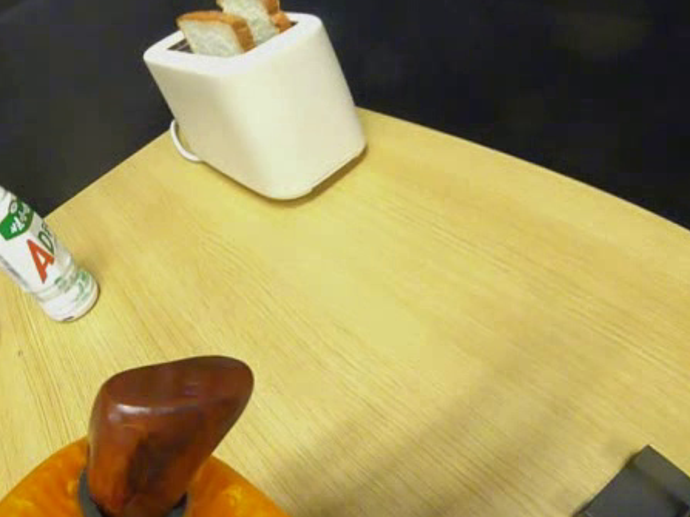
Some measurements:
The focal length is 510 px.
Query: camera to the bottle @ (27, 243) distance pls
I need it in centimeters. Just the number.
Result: 37
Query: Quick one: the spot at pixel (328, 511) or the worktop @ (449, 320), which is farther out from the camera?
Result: worktop @ (449, 320)
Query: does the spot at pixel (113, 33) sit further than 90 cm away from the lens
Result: No.
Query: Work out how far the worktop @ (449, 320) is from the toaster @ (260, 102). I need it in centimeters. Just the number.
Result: 24
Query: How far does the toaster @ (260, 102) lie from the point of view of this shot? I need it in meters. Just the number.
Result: 0.38
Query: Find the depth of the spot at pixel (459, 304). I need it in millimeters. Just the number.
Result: 349
